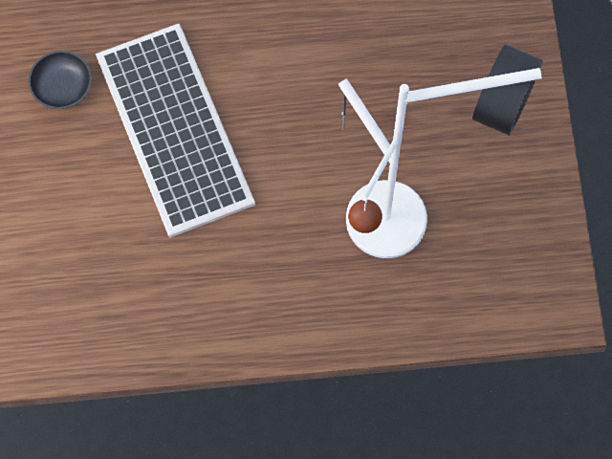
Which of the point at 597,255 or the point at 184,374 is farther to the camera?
the point at 597,255

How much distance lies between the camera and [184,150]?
95.92 inches

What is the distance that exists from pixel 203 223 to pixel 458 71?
437 mm

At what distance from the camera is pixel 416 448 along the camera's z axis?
3200 mm

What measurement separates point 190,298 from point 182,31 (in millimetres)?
404

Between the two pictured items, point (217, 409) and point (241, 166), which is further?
point (217, 409)

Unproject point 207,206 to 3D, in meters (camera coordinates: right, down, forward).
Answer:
(-0.138, -0.033, 2.409)

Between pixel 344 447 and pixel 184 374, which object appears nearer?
pixel 184 374

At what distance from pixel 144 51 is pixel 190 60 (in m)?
0.068

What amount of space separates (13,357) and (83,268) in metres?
0.157

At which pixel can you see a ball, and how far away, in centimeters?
(365, 217), 210.7 centimeters

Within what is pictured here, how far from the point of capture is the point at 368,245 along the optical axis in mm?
2391

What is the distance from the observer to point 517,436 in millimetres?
3207

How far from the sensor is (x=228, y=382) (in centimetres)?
234.7

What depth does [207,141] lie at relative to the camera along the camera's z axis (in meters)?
2.441

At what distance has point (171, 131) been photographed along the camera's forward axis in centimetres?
244.3

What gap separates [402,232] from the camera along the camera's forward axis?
2397 millimetres

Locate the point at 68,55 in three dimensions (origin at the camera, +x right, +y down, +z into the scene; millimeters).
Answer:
(-344, -251, 2479)
